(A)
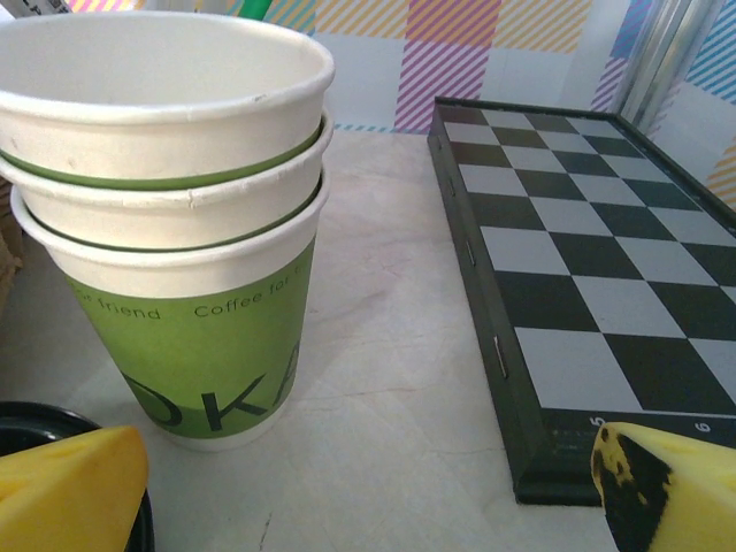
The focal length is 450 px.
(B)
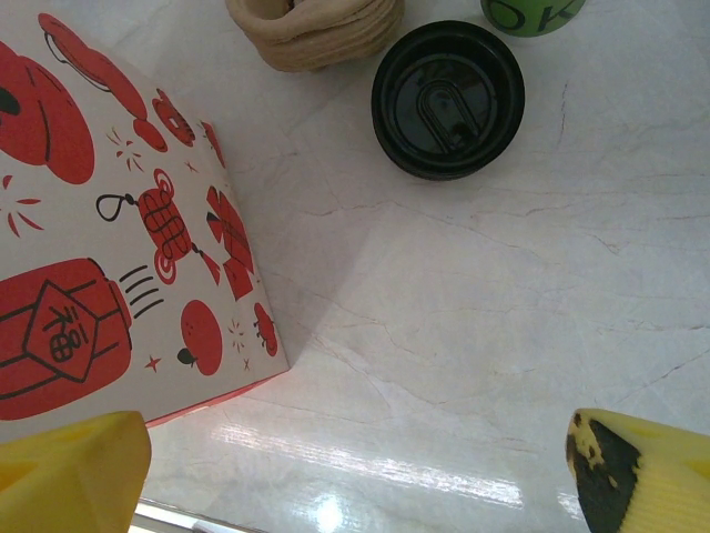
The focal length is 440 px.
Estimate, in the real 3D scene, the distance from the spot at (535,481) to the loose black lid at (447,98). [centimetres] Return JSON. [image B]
{"answer_cm": 24.7}

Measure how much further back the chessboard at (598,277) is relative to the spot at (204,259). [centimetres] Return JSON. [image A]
{"answer_cm": 12.3}

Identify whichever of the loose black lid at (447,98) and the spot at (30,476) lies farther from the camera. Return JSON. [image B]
{"answer": "loose black lid at (447,98)"}

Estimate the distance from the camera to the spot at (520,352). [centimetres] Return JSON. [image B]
{"answer_cm": 27.8}

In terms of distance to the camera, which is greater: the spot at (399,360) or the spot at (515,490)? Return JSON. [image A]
{"answer": "spot at (399,360)"}

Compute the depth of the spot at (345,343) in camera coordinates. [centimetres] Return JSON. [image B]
{"answer_cm": 30.9}

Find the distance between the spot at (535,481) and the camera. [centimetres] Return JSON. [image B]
{"answer_cm": 27.0}

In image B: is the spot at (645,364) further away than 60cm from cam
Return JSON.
{"answer": false}

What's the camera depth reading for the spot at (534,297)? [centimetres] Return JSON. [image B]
{"answer_cm": 27.8}

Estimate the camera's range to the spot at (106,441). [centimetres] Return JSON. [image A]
{"answer_cm": 8.1}

